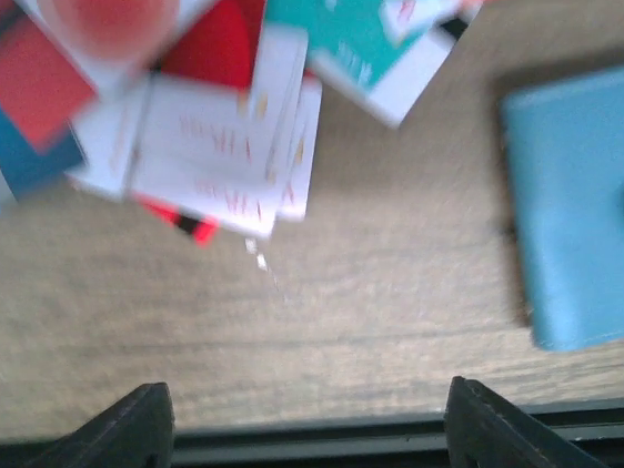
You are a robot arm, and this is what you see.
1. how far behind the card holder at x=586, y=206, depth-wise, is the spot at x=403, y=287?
about 2.8 centimeters
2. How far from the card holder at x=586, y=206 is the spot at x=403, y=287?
about 7.9 centimeters
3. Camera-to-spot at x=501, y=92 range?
about 17.7 centimeters
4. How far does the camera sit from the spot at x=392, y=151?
about 18.3 centimeters
